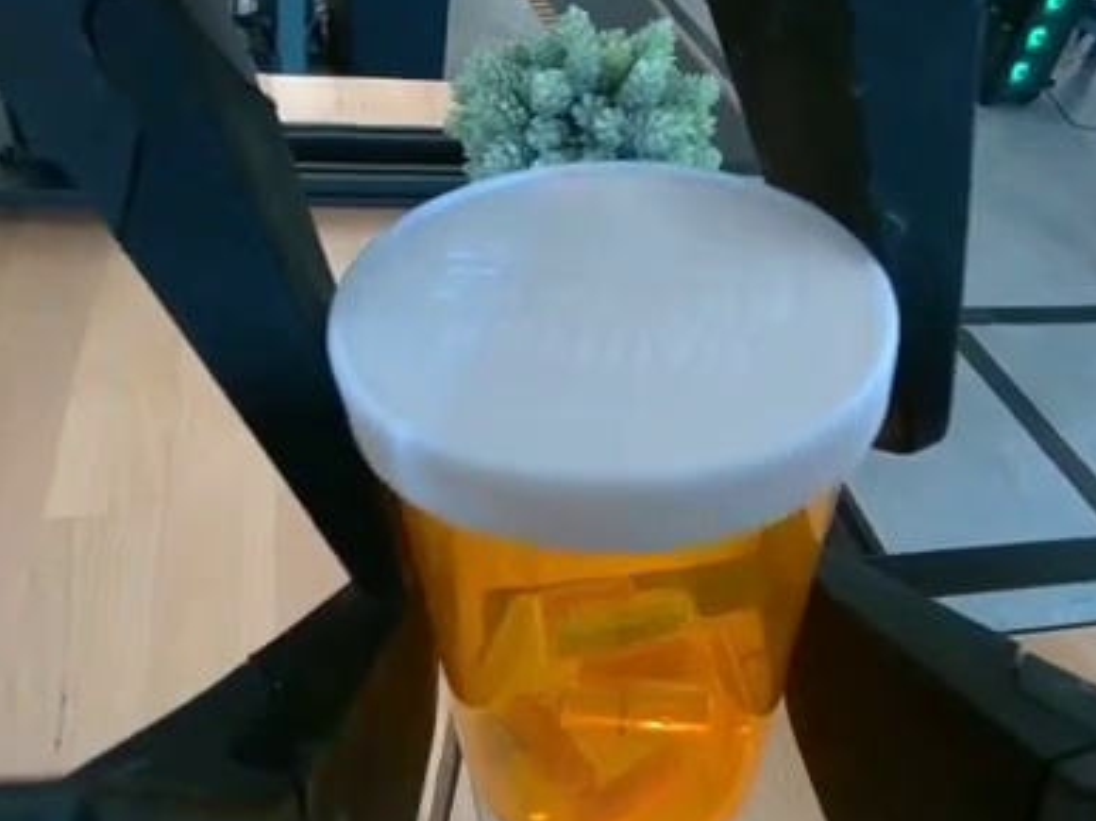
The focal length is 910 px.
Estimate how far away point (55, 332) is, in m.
0.460
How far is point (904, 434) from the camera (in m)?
0.098
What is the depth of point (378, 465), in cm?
7.8
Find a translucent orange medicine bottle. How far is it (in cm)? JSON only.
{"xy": [615, 321], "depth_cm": 8.2}
